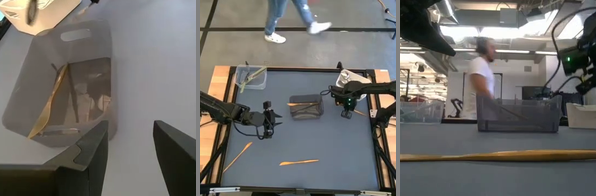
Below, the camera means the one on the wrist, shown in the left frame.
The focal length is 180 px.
The side-to-side move that centers the gripper on the dark grey bin seen at 67,82 is 9.9 centimetres to the left.
Along the gripper's pointing direction, the dark grey bin seen at 67,82 lies ahead of the fingertips by 24.0 centimetres.
